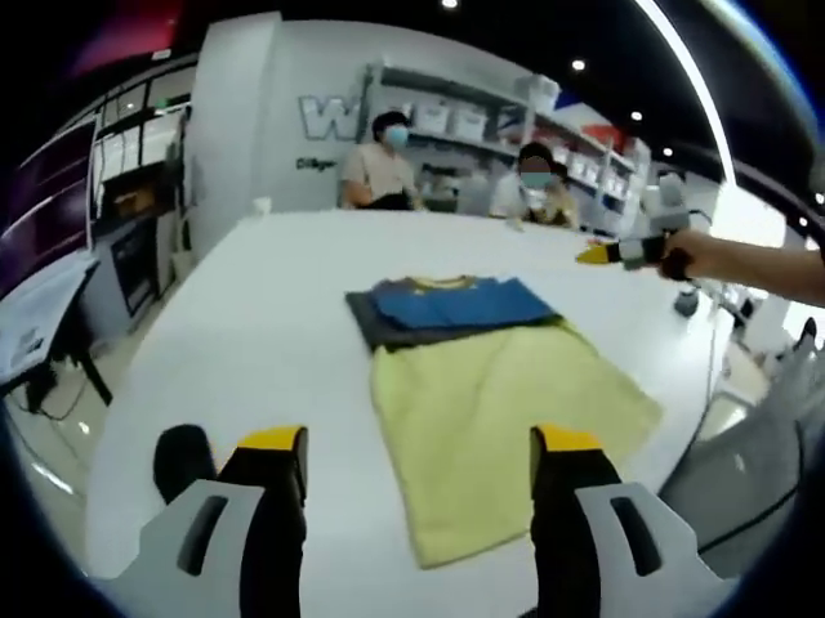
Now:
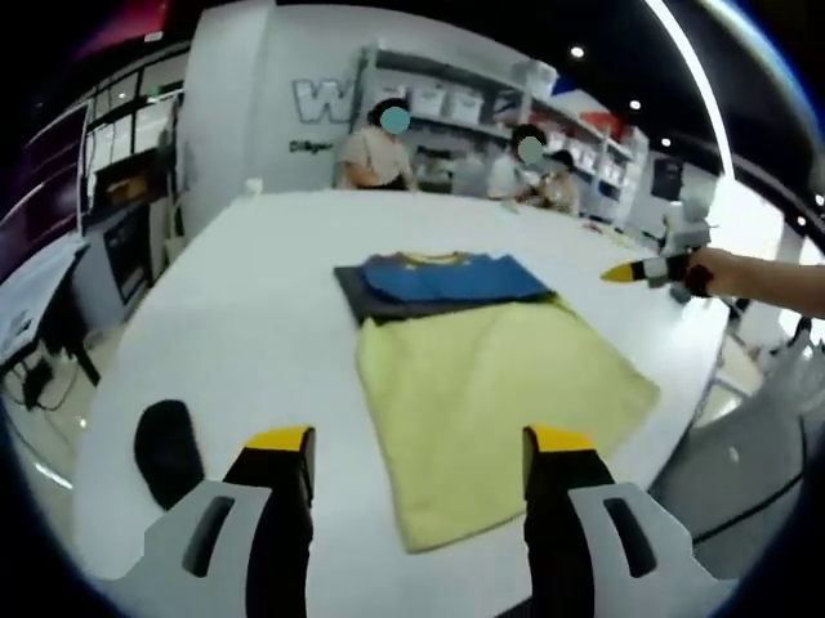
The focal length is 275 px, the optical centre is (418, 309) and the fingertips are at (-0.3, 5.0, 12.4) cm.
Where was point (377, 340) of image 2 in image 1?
[389, 367]
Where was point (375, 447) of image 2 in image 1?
[389, 471]
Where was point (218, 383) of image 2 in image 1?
[232, 405]
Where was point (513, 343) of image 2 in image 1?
[521, 367]
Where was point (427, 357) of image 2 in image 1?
[438, 383]
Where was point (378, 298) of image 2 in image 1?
[389, 325]
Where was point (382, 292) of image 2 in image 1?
[393, 319]
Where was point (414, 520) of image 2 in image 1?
[427, 538]
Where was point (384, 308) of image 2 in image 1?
[395, 335]
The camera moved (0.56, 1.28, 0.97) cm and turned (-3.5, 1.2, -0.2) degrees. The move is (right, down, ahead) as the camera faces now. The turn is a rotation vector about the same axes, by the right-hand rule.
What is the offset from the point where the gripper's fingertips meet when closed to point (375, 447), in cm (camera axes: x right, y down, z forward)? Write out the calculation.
In image 1: (389, 471)
Lens distortion: too large to triangulate
Depth ≈ 19.6 cm
Right of the camera ≈ -3.3 cm
Down from the camera ≈ 11.0 cm
From the fingertips = (right, down, depth) - fingertips = (-3.3, 11.0, 19.6) - (-0.3, 5.0, 12.4) = (-3.0, 6.0, 7.2) cm
Between the fingers? no
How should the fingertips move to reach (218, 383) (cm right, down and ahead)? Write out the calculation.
In image 1: (232, 405)
Lens distortion: too large to triangulate
Depth ≈ 21.1 cm
Right of the camera ≈ -19.7 cm
Down from the camera ≈ 7.3 cm
From the fingertips = (right, down, depth) - fingertips = (-19.7, 7.3, 21.1) - (-0.3, 5.0, 12.4) = (-19.4, 2.3, 8.7) cm
Between the fingers? no
